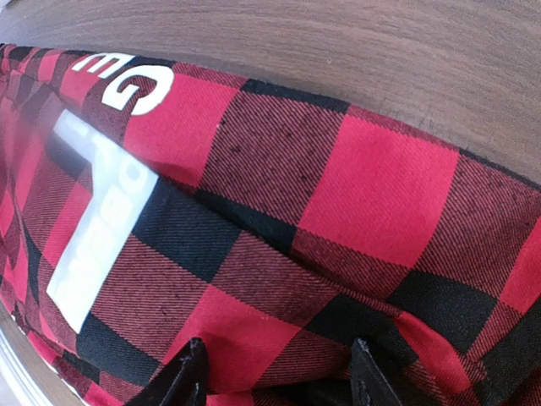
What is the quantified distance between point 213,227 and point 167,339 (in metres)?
0.044

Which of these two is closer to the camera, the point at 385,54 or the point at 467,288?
the point at 467,288

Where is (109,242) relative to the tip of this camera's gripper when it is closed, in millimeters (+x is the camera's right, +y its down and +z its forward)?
(-63, -39, 2)

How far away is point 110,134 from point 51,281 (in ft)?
0.232

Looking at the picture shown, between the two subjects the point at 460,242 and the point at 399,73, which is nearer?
the point at 460,242

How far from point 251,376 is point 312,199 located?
0.063 metres

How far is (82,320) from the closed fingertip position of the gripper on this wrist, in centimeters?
8.1

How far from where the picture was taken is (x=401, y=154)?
3.01 inches

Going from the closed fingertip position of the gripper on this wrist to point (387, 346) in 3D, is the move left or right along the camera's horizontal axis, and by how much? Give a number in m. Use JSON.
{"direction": "right", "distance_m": 0.034}

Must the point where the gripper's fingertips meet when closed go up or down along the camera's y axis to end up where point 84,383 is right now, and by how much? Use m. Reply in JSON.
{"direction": "down", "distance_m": 0.062}

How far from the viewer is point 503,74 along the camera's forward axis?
77mm

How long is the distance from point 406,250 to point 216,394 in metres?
0.083

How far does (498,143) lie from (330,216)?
6.8cm

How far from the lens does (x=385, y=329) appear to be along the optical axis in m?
0.080

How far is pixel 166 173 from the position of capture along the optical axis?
94 millimetres

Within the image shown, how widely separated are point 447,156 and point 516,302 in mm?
55

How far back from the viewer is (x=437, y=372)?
7.2cm

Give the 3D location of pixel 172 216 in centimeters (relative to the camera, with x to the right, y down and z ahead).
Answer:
(-3.3, 0.5, 8.9)

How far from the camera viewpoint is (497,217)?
0.068 metres

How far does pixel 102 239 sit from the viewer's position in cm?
9.5

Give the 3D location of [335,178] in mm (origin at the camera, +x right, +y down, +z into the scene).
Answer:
(17, -6, 80)

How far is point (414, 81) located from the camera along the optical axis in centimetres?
8.9

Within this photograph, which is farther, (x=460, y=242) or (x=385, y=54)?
(x=385, y=54)

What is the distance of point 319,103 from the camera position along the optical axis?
8.6cm

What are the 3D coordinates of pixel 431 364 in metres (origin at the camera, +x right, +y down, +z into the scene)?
(0.051, 0.053, 0.073)
